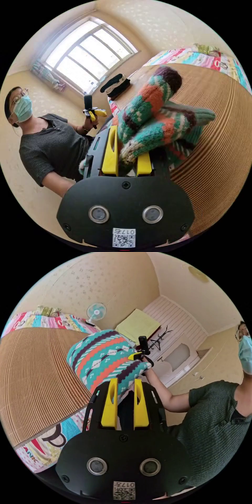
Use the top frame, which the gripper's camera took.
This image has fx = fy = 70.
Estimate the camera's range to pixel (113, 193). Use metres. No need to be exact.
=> 0.04 m
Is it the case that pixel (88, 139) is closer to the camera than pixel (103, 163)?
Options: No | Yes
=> No
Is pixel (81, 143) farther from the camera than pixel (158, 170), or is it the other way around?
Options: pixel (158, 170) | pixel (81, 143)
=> pixel (81, 143)
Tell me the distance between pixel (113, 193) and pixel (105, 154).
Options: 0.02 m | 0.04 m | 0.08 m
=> 0.04 m
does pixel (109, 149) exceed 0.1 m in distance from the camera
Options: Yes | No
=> No
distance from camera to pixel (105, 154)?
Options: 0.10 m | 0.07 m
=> 0.07 m
